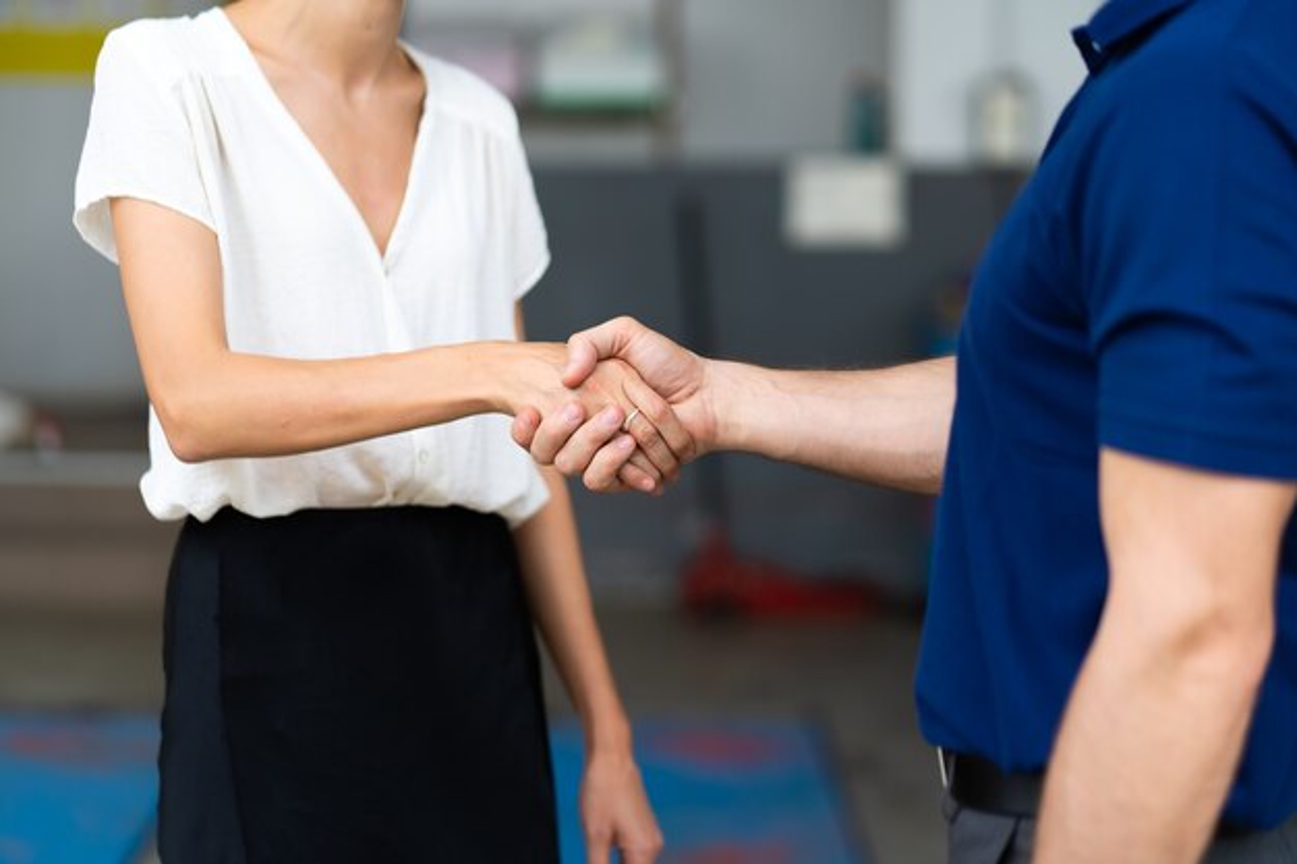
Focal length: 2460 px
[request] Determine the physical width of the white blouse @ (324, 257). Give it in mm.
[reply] 411
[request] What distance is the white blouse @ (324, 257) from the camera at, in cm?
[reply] 214.2
